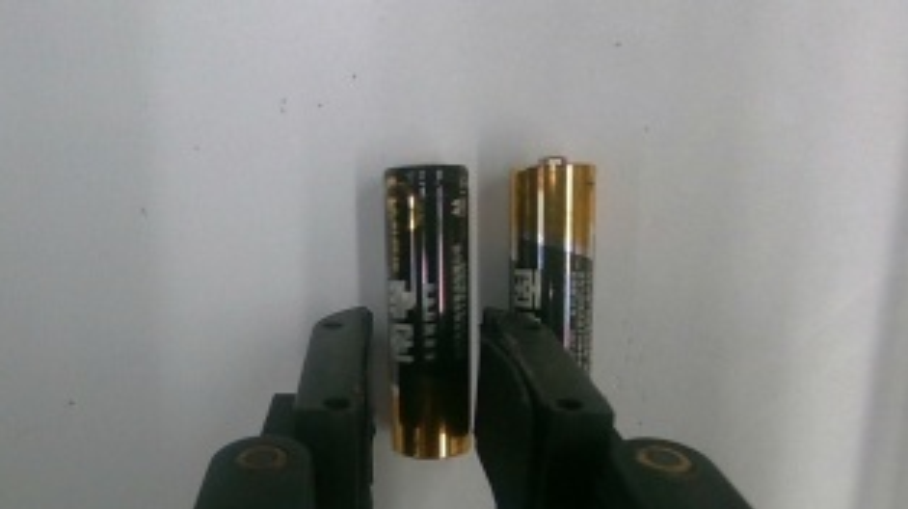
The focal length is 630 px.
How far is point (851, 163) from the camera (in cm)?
11.8
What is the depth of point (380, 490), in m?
0.122
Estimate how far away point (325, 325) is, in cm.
9.5
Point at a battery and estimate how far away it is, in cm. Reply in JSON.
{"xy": [423, 189], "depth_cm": 8.6}
